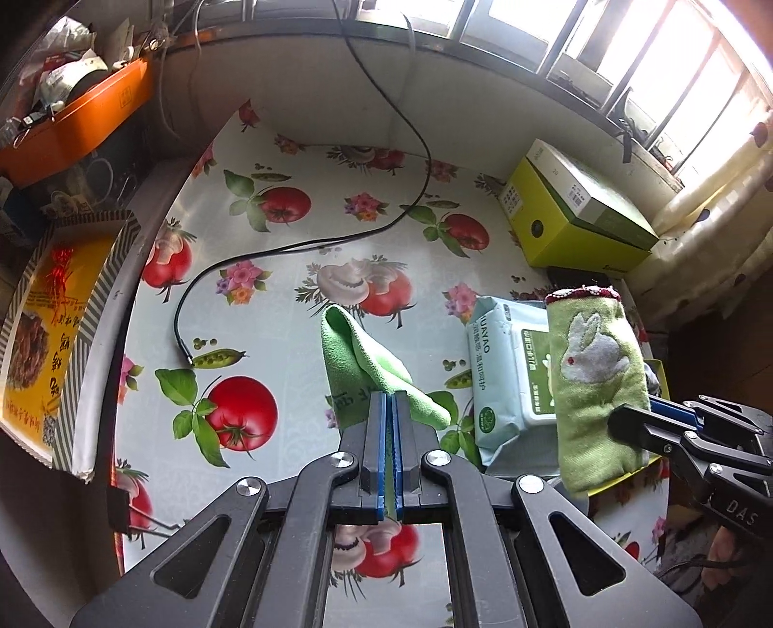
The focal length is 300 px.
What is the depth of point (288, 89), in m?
0.305
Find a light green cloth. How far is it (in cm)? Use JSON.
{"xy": [358, 367], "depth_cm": 12.4}
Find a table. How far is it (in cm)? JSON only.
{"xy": [290, 299], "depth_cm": 28.8}
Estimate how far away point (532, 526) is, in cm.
5.0
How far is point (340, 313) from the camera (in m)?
0.128
